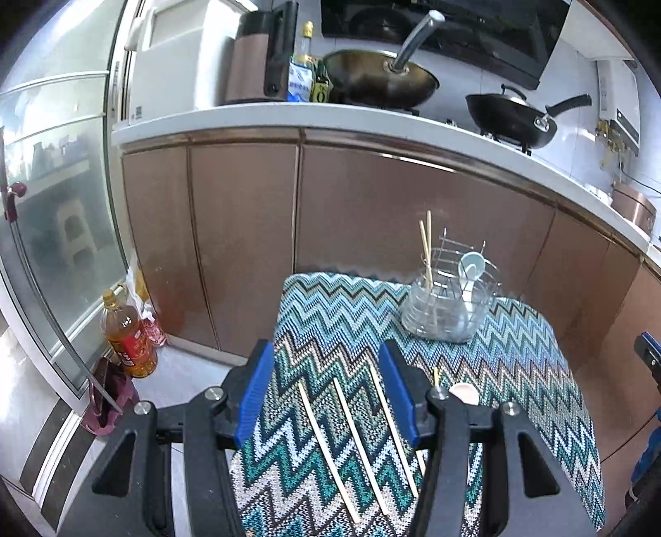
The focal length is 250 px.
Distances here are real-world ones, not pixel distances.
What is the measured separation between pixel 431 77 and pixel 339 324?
630mm

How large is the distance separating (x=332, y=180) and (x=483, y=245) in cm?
34.1

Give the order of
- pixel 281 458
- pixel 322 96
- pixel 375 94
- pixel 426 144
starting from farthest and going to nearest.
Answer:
pixel 322 96 > pixel 375 94 > pixel 426 144 > pixel 281 458

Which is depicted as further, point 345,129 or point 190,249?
point 190,249

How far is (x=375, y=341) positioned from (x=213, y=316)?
52.3 centimetres

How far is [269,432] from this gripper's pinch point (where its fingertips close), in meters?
0.197

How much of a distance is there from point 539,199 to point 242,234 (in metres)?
0.662

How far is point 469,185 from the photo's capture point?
40.3cm

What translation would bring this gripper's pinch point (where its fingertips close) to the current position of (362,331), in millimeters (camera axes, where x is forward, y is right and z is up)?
(275, 57, -52)

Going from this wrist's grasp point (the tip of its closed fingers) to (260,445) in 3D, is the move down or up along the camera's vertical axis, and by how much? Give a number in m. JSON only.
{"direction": "down", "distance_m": 0.152}

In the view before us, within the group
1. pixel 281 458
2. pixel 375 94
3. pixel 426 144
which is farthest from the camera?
pixel 375 94

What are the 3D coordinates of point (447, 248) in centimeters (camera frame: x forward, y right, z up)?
(48.0, 24.8, 6.2)

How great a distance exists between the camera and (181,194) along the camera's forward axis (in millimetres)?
504

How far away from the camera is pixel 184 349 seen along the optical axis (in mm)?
841

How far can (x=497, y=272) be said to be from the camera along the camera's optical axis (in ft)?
1.595

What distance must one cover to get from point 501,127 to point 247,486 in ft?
3.077

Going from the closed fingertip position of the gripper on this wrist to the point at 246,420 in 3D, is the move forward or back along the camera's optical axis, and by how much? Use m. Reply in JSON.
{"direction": "back", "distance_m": 0.059}

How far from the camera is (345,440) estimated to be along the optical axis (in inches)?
9.85

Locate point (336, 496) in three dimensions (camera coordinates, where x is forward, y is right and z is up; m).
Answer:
(0.190, 0.009, -0.226)

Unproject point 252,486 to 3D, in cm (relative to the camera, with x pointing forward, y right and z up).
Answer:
(18.7, -7.7, -21.6)

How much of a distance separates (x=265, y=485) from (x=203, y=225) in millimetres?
539

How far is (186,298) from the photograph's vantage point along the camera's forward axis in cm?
68.6

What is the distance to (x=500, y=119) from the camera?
484 mm

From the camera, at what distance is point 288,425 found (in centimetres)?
26.0

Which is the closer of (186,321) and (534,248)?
(534,248)

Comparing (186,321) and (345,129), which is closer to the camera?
(345,129)

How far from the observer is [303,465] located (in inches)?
8.63
